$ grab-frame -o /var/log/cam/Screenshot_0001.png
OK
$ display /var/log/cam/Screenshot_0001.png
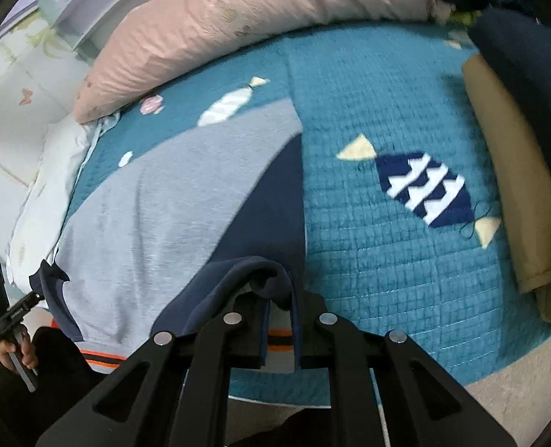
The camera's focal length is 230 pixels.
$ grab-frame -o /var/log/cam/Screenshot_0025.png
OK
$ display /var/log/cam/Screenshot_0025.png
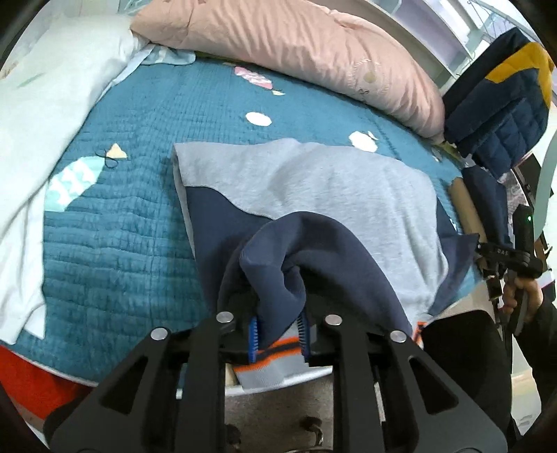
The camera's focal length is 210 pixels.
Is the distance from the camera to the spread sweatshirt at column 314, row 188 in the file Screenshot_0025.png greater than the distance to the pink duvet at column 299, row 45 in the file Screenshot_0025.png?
nope
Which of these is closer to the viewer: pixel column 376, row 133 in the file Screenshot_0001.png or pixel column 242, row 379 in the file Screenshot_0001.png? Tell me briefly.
I'd say pixel column 242, row 379 in the file Screenshot_0001.png.
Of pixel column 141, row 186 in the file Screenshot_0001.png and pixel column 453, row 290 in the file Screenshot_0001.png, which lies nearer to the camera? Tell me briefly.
Closer: pixel column 453, row 290 in the file Screenshot_0001.png
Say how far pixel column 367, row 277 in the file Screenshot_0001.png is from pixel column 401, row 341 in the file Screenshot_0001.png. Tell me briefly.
My estimate is 112 mm.
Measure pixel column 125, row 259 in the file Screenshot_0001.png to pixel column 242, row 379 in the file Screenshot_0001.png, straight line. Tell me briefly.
I'd say 165 mm.
